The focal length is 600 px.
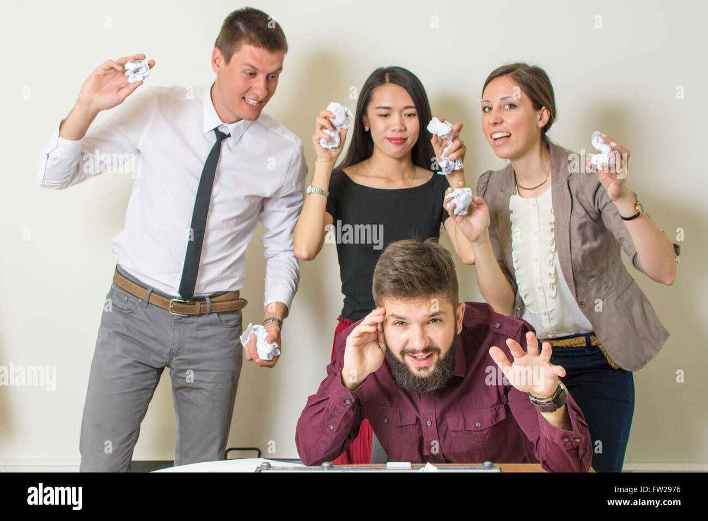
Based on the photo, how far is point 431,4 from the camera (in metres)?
2.98

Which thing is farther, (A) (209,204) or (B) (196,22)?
(B) (196,22)

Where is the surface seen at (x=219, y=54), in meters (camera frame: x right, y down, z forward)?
(-0.53, -0.81, 2.38)

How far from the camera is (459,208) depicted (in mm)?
2180

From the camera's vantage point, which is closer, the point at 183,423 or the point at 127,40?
the point at 183,423

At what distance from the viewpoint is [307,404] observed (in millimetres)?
1853

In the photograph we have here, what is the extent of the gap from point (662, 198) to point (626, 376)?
1.20m

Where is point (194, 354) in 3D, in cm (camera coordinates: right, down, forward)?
(-64, 38, 241)

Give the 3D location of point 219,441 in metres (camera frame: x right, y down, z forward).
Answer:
(-0.55, 0.74, 2.47)

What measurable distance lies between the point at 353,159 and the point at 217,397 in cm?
117

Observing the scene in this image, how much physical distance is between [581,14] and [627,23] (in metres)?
0.23

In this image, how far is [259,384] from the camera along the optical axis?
3182 millimetres

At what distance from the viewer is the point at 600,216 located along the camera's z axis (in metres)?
2.29

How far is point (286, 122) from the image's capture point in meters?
3.06

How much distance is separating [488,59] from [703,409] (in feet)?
7.01

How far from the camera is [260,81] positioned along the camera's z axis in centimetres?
231

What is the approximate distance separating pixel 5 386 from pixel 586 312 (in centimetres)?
292

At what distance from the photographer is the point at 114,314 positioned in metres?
2.38

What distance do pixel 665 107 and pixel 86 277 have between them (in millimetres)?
3093

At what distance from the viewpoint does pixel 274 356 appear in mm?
2289

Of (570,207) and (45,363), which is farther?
(45,363)
